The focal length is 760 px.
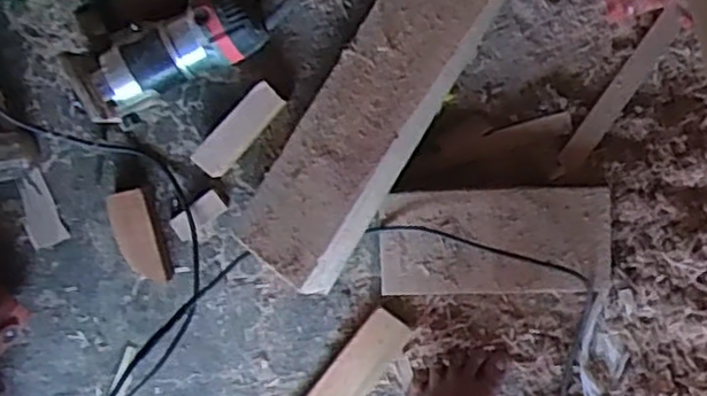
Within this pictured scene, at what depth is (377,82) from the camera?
829 mm

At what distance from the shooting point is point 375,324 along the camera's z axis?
932mm

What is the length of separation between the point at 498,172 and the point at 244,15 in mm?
335

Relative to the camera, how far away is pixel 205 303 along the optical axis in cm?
93.6

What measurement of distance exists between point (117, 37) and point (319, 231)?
306 millimetres

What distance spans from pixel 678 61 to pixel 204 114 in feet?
1.829

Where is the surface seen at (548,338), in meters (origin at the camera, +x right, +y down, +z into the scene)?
(0.244, 0.175, 0.927)

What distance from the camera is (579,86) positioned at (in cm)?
88.5

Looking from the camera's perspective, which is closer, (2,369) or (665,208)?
(665,208)

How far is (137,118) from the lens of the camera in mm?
915

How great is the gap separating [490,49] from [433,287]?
28.4cm

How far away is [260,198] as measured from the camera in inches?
34.66

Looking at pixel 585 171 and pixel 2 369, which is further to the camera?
pixel 2 369

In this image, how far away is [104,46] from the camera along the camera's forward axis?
2.867 feet

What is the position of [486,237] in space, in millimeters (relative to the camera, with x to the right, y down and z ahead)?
(153, 45, 860)

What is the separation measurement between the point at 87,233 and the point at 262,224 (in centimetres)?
23.3

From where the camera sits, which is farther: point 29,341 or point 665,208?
point 29,341

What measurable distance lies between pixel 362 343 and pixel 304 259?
0.545 feet

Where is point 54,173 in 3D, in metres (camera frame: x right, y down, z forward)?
(-0.353, -0.027, 0.940)

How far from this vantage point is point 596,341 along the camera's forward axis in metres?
0.894

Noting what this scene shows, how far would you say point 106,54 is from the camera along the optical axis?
862 millimetres
